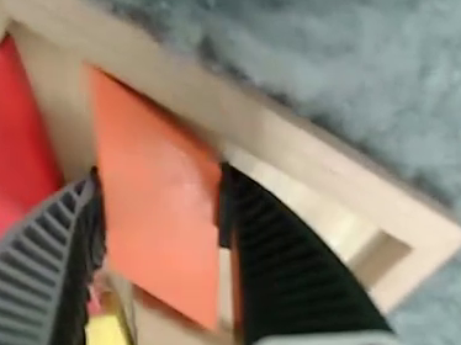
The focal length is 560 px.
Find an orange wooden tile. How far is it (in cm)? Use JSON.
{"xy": [159, 237], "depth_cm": 12.0}
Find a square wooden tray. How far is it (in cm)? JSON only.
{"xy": [159, 63], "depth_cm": 10.4}
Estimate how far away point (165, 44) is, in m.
0.106
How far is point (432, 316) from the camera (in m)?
0.155
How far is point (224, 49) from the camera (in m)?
0.109
